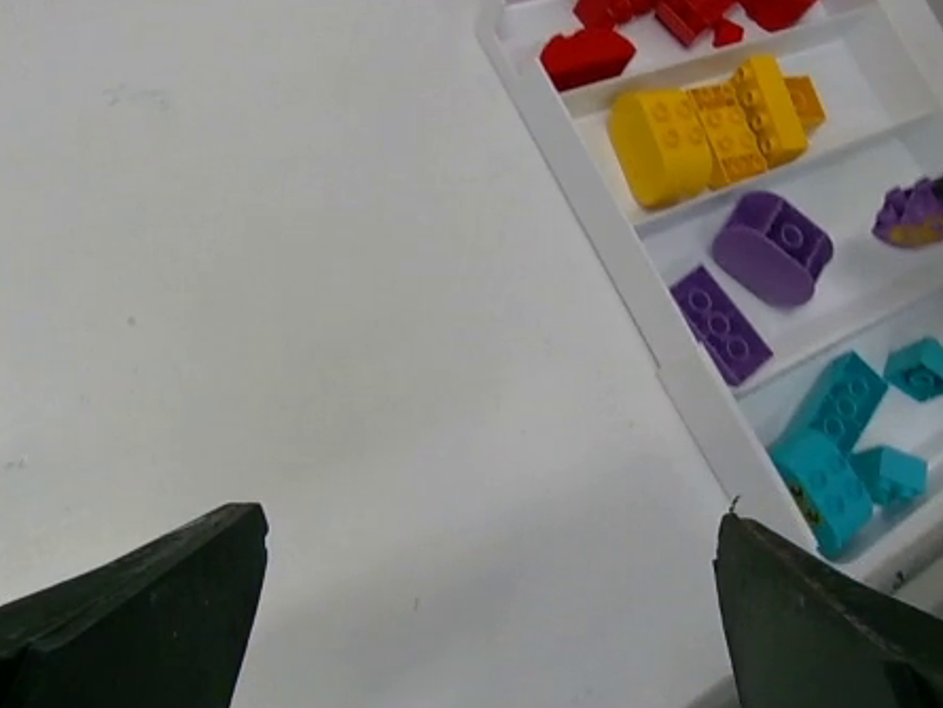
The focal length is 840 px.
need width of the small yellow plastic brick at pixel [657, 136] A grasp on the small yellow plastic brick at pixel [657, 136] requires a jaw opening of about 4.7 centimetres.
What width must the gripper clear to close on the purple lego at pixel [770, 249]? From the image, the width of the purple lego at pixel [770, 249] is estimated at 5.8 centimetres.
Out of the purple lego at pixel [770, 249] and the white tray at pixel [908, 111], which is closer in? In the depth comparison of the purple lego at pixel [770, 249] and the white tray at pixel [908, 111], the closer one is the purple lego.
